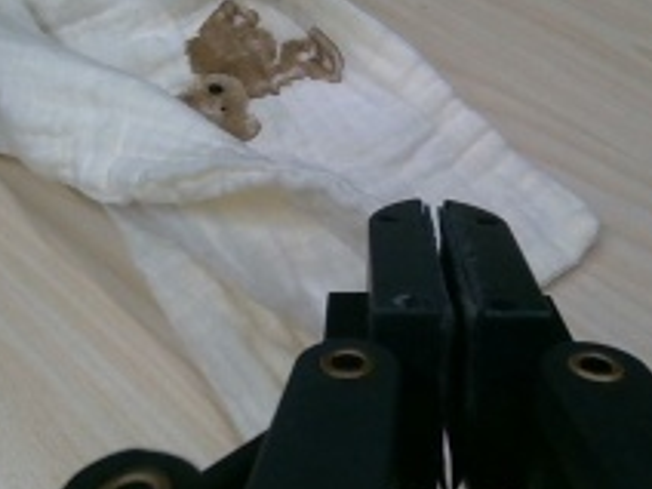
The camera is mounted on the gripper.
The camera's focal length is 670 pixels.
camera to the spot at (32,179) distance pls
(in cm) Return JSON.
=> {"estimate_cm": 23.2}
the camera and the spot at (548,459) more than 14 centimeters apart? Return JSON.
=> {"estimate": false}
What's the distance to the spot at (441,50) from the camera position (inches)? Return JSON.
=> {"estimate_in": 10.3}
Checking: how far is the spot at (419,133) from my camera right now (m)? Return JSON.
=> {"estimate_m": 0.235}
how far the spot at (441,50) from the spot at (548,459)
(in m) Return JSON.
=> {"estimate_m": 0.218}
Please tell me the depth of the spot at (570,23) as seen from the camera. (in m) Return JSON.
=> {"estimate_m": 0.270}
